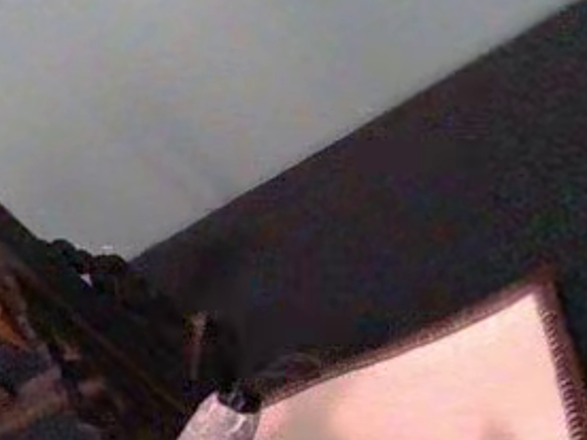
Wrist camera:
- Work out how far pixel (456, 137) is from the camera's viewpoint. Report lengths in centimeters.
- 35.9cm
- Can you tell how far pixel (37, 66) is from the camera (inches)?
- 16.0in
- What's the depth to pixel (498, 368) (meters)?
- 0.256m
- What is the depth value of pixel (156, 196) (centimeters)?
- 45.3cm
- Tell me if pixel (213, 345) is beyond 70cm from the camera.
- no
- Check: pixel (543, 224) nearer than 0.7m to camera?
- yes
